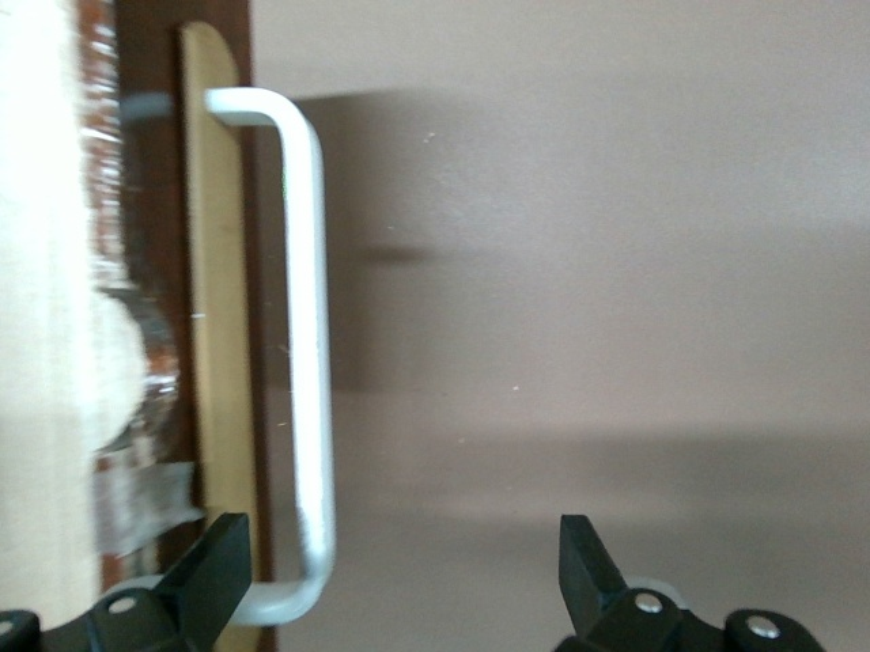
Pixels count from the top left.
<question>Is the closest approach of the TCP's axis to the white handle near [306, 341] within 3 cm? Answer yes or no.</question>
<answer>No.</answer>
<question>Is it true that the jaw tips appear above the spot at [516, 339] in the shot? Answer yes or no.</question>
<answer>No.</answer>
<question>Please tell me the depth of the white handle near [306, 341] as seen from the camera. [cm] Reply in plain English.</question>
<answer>The depth is 16.0 cm.</answer>
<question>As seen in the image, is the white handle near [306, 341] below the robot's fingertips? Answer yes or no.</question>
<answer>No.</answer>
